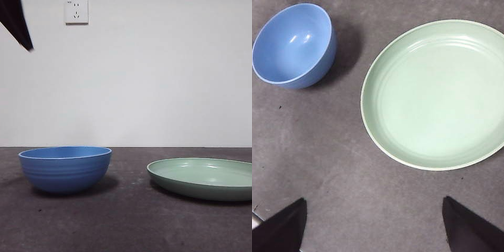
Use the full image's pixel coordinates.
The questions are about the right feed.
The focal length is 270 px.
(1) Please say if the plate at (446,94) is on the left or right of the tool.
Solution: right
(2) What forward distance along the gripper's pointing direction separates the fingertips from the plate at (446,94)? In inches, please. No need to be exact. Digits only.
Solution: 10
